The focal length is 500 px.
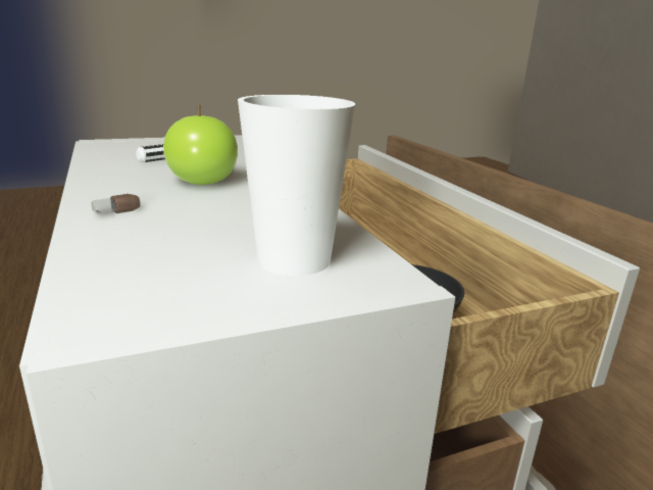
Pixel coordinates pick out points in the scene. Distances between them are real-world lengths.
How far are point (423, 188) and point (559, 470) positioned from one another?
563 mm

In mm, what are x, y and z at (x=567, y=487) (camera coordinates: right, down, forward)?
(397, 399, 822)

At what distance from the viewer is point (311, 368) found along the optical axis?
0.265 meters

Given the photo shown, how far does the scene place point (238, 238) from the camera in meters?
0.357

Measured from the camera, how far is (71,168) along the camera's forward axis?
51.3 cm

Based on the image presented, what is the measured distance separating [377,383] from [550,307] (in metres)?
0.154

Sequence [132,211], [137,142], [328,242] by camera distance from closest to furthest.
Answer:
[328,242]
[132,211]
[137,142]

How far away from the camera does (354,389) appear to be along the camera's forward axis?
283 mm

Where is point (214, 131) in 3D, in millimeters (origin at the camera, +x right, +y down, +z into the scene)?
(-100, -102, 448)

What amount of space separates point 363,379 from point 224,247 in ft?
0.428

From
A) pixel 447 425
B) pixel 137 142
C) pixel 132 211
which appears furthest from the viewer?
pixel 137 142

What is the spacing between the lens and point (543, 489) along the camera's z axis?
497 millimetres

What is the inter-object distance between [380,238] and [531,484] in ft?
1.145

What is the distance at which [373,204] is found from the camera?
0.730 meters

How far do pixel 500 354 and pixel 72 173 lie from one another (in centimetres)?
43.0

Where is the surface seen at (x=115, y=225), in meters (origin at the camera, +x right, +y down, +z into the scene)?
(-0.157, -0.015, 0.371)

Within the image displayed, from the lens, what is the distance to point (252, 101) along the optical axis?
300 mm

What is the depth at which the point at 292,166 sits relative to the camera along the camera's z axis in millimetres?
271

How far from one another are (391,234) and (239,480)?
46.2 centimetres

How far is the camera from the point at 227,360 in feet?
0.798

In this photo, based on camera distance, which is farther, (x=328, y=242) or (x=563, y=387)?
(x=563, y=387)

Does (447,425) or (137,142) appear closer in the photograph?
(447,425)
